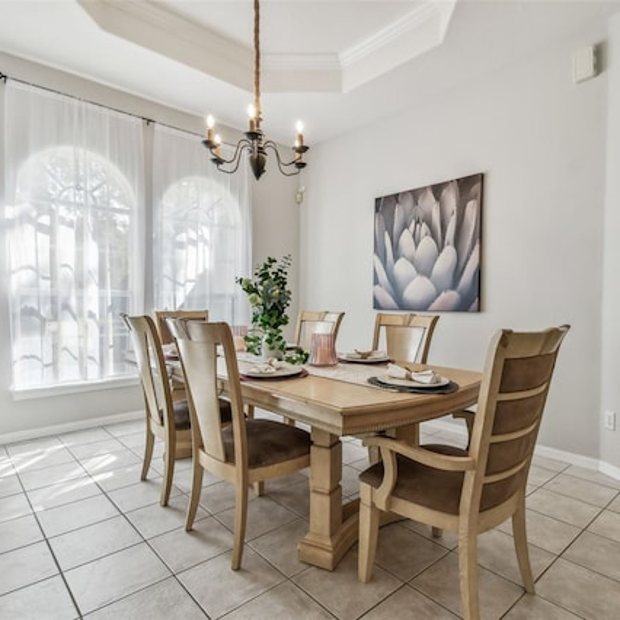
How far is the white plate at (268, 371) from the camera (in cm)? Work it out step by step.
Opposite edges: (239, 372), (305, 372)
Actual size ≈ 30.7 cm
Size in the image = 305 − 239 = 66 px
Focal length ≈ 410 px
Depth = focal length × actual size ÷ size in the image = 410 × 30.7 ÷ 66 = 190.7 cm
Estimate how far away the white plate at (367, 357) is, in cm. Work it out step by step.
Opposite edges: (338, 357), (389, 358)
Actual size ≈ 29.5 cm
Size in the image = √((389 − 338)² + (358 − 357)²) = 51 px
Depth = focal length × actual size ÷ size in the image = 410 × 29.5 ÷ 51 = 237.2 cm
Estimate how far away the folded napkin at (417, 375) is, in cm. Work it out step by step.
Opposite edges: (386, 372), (442, 380)
Actual size ≈ 24.0 cm
Size in the image = √((442 − 386)² + (380 − 372)²) = 57 px
Depth = focal length × actual size ÷ size in the image = 410 × 24.0 ÷ 57 = 172.6 cm
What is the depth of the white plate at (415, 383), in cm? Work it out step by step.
Opposite edges: (373, 380), (450, 383)
Actual size ≈ 31.8 cm
Size in the image = √((450 − 373)² + (383 − 380)²) = 77 px
Depth = focal length × actual size ÷ size in the image = 410 × 31.8 ÷ 77 = 169.3 cm
